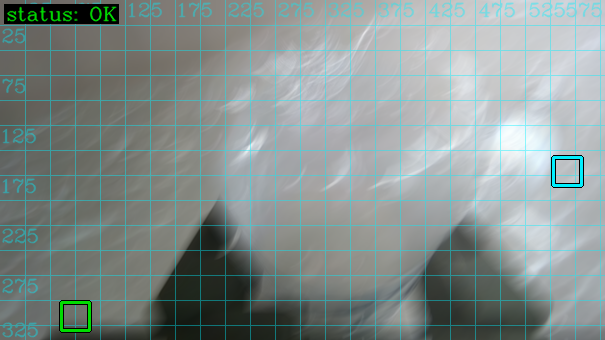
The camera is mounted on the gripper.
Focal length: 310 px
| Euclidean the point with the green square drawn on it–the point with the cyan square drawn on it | 16.5 in |
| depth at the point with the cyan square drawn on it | 11.4 in |
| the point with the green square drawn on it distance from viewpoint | 7.8 in |
